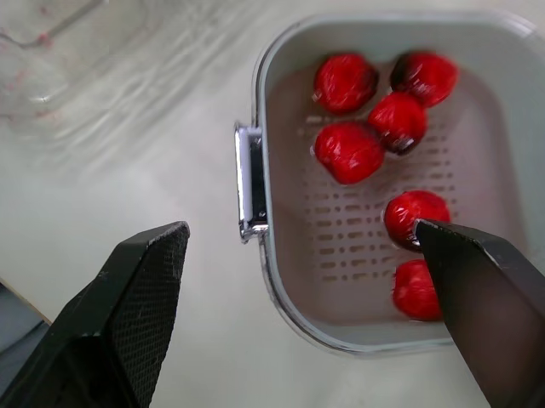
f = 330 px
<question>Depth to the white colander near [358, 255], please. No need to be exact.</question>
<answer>It's 18 cm away.</answer>
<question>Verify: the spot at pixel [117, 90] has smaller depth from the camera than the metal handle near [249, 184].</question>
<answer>Nope</answer>
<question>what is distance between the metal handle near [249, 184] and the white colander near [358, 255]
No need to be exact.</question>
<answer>Best guess: 8 cm.</answer>
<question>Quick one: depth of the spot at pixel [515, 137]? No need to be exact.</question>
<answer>Estimated at 17 cm.</answer>
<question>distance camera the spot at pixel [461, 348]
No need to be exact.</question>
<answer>Maybe 8 cm.</answer>
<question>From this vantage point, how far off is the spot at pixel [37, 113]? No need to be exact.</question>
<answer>The spot at pixel [37, 113] sits about 21 cm away.</answer>
